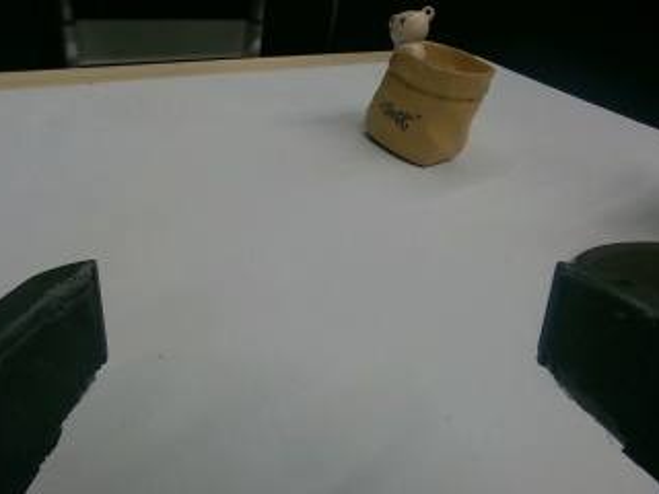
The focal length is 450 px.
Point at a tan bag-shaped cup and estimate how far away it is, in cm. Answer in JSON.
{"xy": [429, 101], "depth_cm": 32.9}
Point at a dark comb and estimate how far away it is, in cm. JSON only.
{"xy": [649, 264], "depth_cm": 29.1}
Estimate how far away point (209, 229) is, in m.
0.257
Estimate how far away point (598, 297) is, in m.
0.076
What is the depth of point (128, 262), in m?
0.226
